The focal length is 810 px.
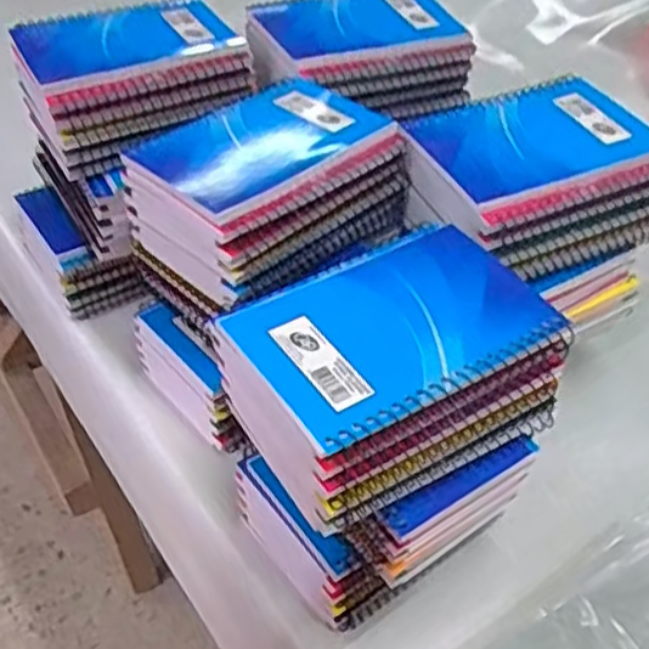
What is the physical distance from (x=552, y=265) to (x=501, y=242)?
0.045m

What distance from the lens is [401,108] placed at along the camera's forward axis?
21.19 inches

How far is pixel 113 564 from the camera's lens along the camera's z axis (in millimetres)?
1248

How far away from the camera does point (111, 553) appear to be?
1.259 meters

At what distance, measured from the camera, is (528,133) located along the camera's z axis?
460mm

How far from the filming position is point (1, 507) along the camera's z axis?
4.258ft

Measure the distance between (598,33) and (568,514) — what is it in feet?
1.913

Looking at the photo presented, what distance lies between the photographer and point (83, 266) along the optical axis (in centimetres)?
53.9

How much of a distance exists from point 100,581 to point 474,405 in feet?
3.427

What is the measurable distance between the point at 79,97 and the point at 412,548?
308 millimetres

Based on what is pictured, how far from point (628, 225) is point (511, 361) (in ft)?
0.535

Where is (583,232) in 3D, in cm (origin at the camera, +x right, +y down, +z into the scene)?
(14.1, -5.0, 44.5)

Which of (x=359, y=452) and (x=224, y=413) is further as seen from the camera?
(x=224, y=413)

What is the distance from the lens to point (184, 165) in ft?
1.486

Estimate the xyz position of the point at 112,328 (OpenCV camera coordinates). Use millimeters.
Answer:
(-153, 3, 583)

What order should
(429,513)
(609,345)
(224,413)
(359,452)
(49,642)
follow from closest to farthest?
(359,452), (429,513), (224,413), (609,345), (49,642)

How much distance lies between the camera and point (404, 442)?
330mm

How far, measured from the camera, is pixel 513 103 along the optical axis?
1.557ft

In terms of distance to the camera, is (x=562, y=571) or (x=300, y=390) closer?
(x=300, y=390)

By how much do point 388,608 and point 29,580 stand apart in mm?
958

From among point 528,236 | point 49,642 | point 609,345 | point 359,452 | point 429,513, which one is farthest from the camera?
point 49,642

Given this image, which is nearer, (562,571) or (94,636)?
(562,571)

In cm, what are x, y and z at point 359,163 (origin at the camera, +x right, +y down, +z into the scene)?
(1.8, -8.6, 43.5)
